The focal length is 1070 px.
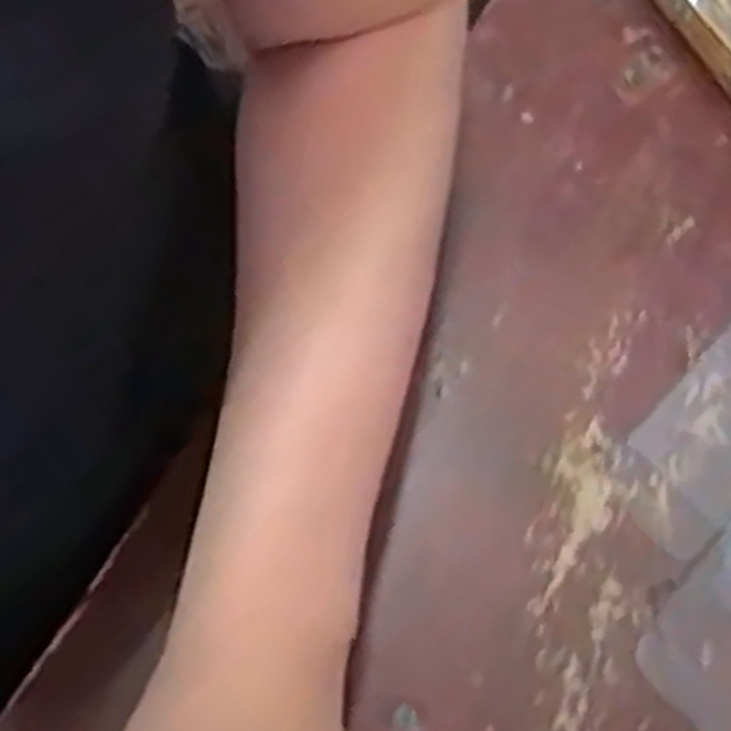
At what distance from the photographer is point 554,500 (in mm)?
403

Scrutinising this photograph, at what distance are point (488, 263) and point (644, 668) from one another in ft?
0.526

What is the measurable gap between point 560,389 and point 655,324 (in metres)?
0.049

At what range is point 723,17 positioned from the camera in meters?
0.441

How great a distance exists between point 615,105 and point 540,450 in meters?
0.160

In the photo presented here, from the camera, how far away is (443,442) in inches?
16.21

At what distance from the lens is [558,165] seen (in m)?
0.453

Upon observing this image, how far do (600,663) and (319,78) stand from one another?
0.220 metres

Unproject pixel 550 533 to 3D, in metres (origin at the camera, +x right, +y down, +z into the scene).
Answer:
(0.067, 0.058, 0.398)

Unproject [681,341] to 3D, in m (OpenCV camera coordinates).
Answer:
(0.126, -0.011, 0.426)

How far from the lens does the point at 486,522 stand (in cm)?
40.0

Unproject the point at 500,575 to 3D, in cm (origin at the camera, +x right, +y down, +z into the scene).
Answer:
(4.8, 7.1, 39.3)

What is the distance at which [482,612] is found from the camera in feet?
1.270

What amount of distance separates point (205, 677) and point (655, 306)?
23.1 centimetres

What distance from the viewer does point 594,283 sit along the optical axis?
0.437 meters

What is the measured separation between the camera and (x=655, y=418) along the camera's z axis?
1.358 feet

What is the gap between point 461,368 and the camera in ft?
1.381
